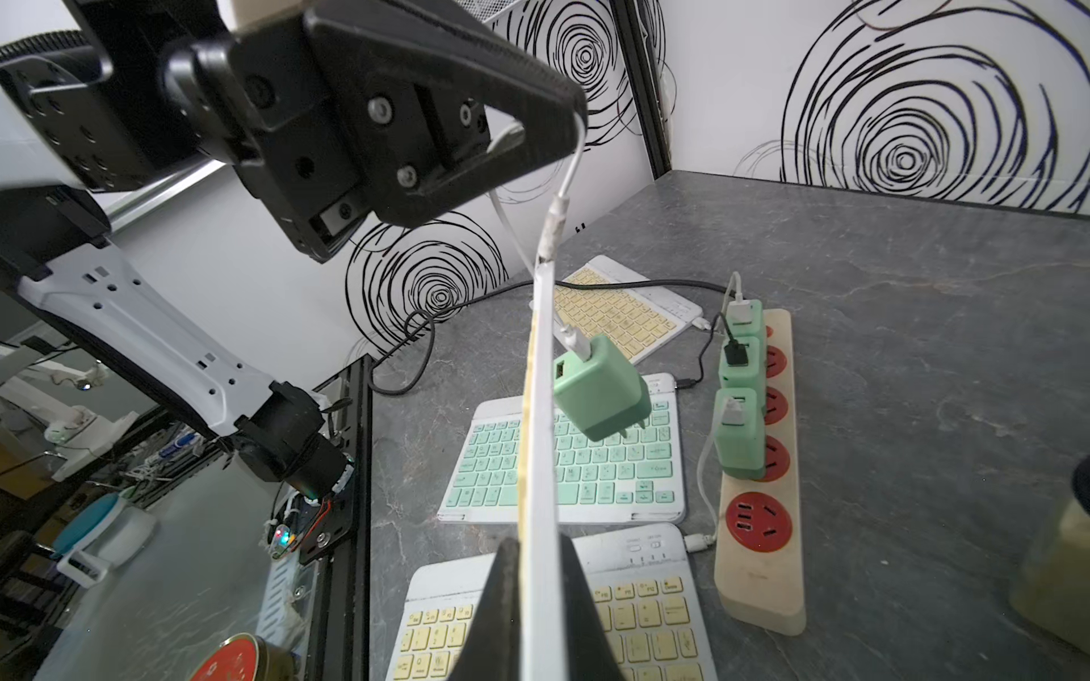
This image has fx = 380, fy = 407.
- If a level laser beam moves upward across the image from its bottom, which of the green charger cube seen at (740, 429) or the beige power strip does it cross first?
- the beige power strip
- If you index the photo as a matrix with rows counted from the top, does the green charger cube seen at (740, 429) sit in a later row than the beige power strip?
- no
